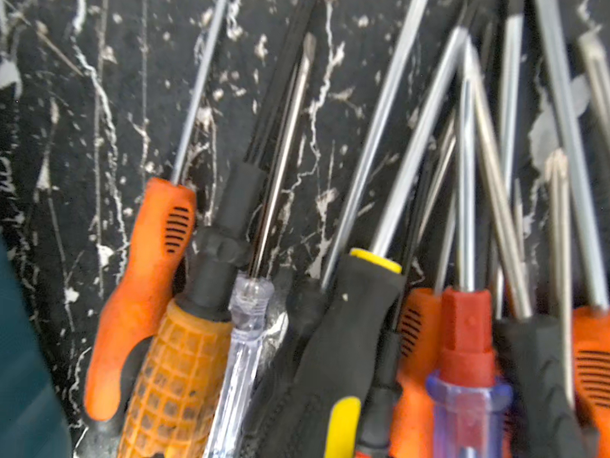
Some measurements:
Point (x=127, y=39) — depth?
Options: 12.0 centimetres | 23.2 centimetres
12.0 centimetres
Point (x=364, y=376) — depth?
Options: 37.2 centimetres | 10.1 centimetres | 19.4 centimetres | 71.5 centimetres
10.1 centimetres
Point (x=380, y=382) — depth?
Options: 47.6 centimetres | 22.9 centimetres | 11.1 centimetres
11.1 centimetres
